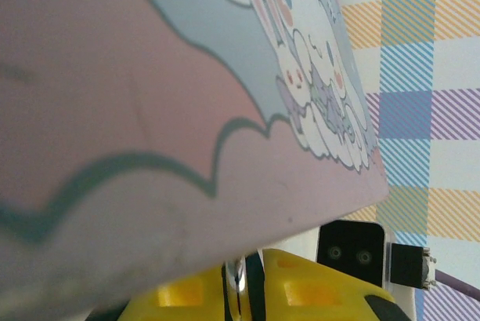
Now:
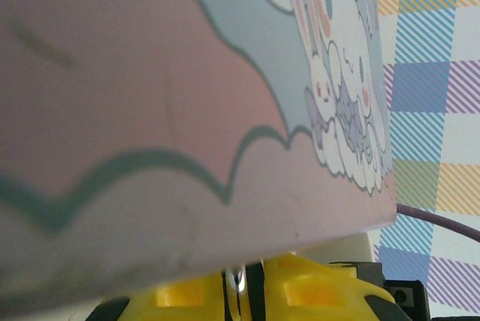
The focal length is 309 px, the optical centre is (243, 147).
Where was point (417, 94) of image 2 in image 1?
[403, 121]
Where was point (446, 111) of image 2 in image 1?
[431, 138]
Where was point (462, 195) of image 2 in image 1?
[452, 220]
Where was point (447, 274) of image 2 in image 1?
[443, 301]
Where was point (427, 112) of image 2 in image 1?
[413, 139]
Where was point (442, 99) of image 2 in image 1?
[426, 125]
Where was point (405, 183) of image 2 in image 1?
[395, 208]
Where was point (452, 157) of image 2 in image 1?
[439, 182]
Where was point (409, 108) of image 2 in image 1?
[395, 135]
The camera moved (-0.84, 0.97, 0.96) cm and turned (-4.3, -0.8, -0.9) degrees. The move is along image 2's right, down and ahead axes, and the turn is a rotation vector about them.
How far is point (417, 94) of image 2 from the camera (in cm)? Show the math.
Match in image 1: (403, 121)
Lens distortion: small
Corrected for the turn = (403, 121) rotated by (4.3, 0.8, 0.9) degrees = (411, 100)
Disparity in x = 411 - 417 = -6 px, too small to triangulate
Depth ≈ 55.1 cm
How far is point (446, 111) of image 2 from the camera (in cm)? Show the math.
Match in image 1: (431, 138)
Lens distortion: small
Corrected for the turn = (431, 138) rotated by (4.3, 0.8, 0.9) degrees = (438, 118)
Disparity in x = 438 - 446 = -8 px, too small to triangulate
Depth ≈ 53.4 cm
